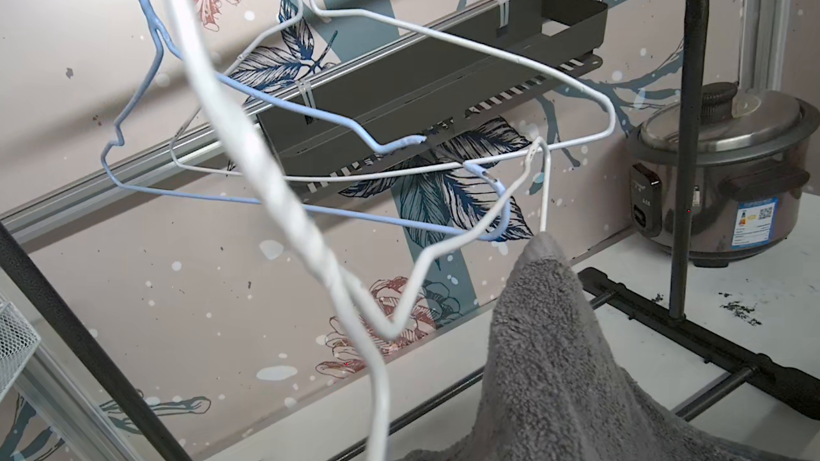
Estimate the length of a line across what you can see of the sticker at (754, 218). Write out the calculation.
Physical size: about 6.3 cm
Edge pixels: (749, 247), (758, 201)
Size in the image = sqrt((758 - 749)^2 + (247 - 201)^2) = 47 px
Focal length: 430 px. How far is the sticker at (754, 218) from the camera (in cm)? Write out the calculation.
Depth = focal length * physical size / size in the image = 430 * 6.3 / 47 = 57.6 cm
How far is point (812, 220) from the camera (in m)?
0.645
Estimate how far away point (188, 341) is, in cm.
65.9
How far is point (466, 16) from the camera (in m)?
0.546
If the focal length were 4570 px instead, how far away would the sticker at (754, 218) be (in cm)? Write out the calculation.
Depth = focal length * physical size / size in the image = 4570 * 6.3 / 47 = 612.6 cm
